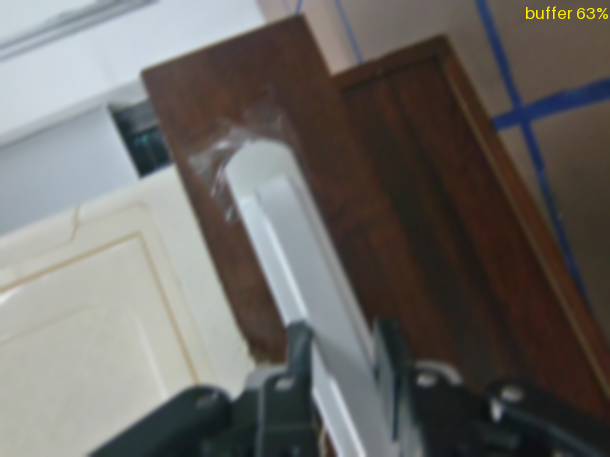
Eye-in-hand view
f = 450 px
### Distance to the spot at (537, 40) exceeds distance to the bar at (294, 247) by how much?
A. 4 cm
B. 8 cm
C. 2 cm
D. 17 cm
B

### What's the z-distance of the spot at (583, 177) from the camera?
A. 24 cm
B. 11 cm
A

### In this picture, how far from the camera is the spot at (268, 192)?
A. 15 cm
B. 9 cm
A

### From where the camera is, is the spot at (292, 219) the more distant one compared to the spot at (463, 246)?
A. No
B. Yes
A

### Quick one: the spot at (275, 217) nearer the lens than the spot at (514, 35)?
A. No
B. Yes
B

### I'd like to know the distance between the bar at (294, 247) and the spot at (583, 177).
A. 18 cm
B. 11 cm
A

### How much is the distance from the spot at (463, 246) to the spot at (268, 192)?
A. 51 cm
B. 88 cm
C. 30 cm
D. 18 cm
D

